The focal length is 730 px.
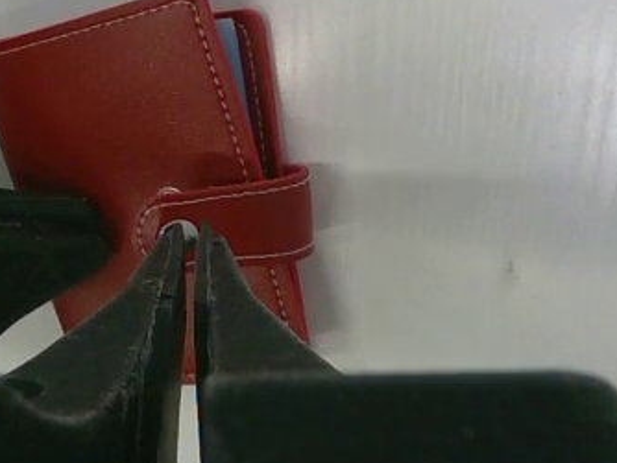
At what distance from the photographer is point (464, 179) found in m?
0.179

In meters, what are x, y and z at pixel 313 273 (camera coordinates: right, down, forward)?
(0.001, 0.011, 0.199)

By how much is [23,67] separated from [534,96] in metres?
0.122

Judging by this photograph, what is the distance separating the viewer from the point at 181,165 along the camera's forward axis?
0.178 m

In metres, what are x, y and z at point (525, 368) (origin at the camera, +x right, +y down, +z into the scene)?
(0.055, 0.034, 0.197)

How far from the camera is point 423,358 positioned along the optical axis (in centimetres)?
20.3

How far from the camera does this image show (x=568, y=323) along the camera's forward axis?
0.189 m

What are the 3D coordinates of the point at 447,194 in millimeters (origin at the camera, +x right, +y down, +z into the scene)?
(33, -9, 181)

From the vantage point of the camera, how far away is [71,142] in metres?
0.181

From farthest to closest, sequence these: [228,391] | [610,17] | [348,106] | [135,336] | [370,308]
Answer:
[370,308]
[348,106]
[610,17]
[135,336]
[228,391]

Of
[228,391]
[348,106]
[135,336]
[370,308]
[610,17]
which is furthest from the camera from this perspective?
[370,308]

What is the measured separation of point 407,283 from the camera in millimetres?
194

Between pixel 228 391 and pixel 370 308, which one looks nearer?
pixel 228 391

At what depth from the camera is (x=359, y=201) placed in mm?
187

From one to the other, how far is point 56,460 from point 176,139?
0.137 m

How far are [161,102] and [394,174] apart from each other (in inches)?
2.35

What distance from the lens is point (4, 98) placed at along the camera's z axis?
6.99 inches

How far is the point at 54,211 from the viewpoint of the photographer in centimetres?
18.0

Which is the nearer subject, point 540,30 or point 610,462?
point 610,462

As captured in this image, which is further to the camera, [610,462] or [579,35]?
[579,35]

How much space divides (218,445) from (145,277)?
0.282ft

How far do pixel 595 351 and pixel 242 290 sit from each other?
0.115 metres
